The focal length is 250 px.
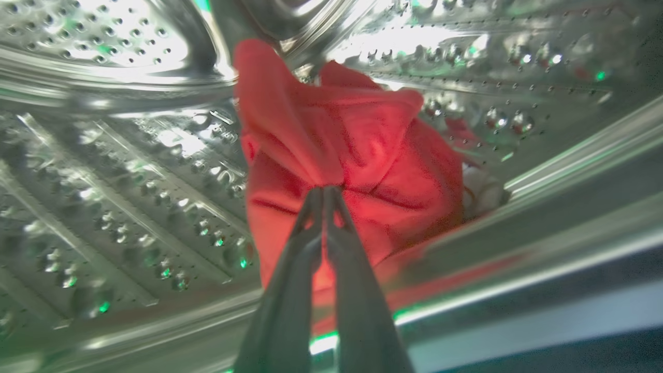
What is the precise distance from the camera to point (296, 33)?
0.31 metres

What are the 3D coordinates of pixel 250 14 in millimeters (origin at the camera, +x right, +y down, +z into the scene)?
(-86, -184, 280)

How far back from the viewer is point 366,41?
29.5cm

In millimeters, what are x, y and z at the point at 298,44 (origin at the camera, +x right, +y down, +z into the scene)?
(-38, -168, 317)

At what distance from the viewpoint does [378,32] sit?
28.4 centimetres

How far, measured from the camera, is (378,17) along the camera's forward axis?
28.3 cm

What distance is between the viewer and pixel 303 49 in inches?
12.55

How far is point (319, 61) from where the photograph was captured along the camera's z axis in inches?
12.44

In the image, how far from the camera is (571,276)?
0.260 feet

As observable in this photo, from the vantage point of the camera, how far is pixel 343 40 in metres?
0.31

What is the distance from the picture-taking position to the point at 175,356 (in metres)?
0.12
